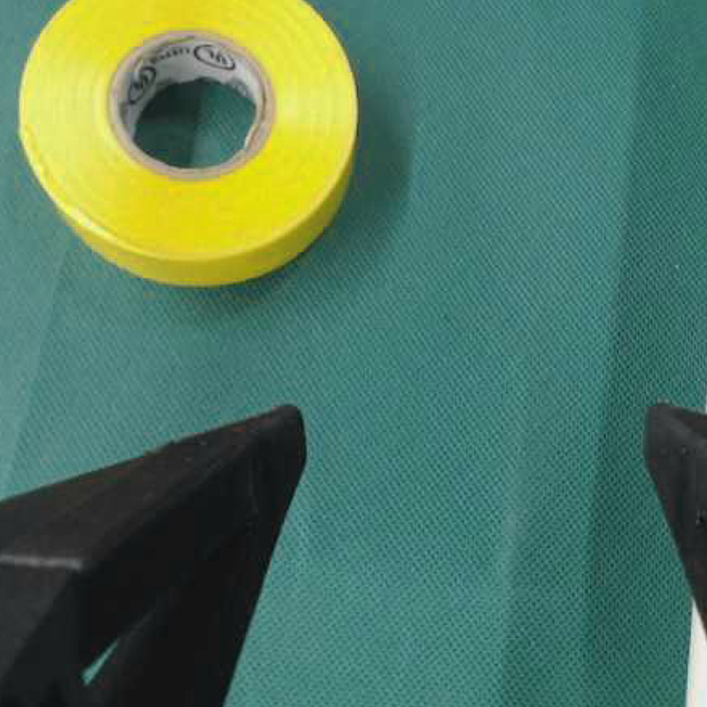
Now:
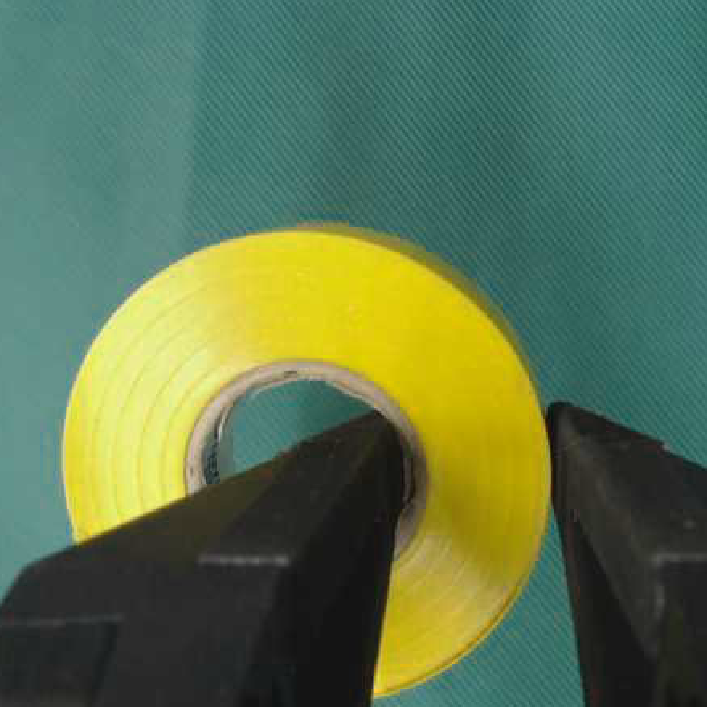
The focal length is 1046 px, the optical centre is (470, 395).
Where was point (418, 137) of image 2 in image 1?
out of view
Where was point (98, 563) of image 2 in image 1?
on the gripper
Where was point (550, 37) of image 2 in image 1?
out of view
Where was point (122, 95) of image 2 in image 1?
out of view
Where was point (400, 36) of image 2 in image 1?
out of view
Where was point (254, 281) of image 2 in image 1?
out of view
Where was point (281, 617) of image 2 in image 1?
on the gripper
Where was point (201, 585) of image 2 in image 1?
on the gripper
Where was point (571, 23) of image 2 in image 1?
out of view
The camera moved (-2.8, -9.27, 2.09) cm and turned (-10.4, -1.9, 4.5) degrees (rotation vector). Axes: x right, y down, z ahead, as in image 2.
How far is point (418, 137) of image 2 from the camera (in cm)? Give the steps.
In image 1: out of view, so can't triangulate
Depth: about 22.2 cm
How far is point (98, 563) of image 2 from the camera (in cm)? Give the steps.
In image 1: it moves with the camera, so can't triangulate
Depth: about 8.8 cm
